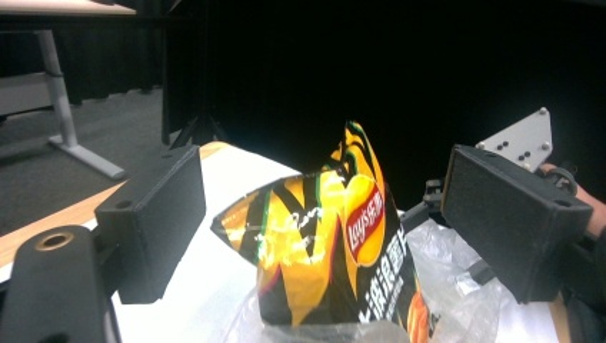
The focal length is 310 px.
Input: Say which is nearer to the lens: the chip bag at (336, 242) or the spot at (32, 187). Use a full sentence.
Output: Of the chip bag at (336, 242) and the spot at (32, 187), the shallower in depth is the chip bag at (336, 242).
